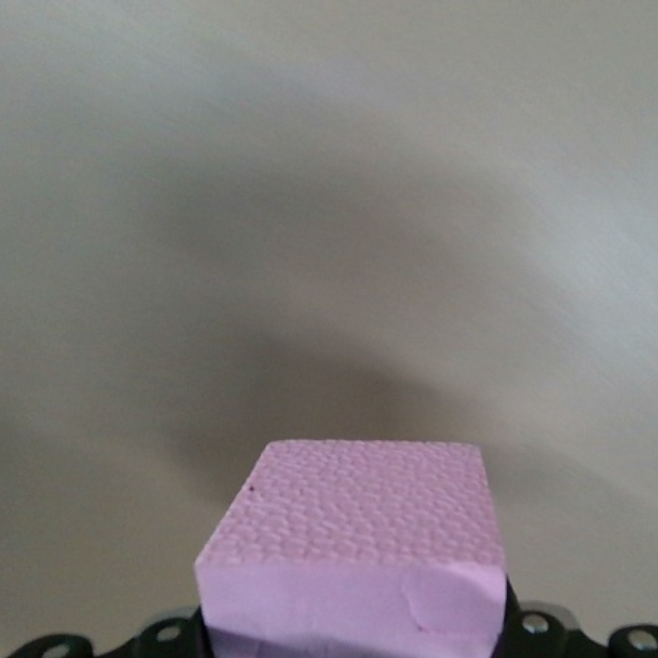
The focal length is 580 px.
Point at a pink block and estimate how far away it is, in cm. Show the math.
Location: (351, 566)
Edge pixels: (196, 575), (504, 575)
Size in pixels = 504 - 196 = 308 px
True size: about 5.8 cm
Depth = focal length * true size / size in pixels = 580 * 5.8 / 308 = 10.9 cm
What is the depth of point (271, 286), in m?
0.210
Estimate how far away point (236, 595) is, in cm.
10.8
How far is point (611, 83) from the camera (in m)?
0.185
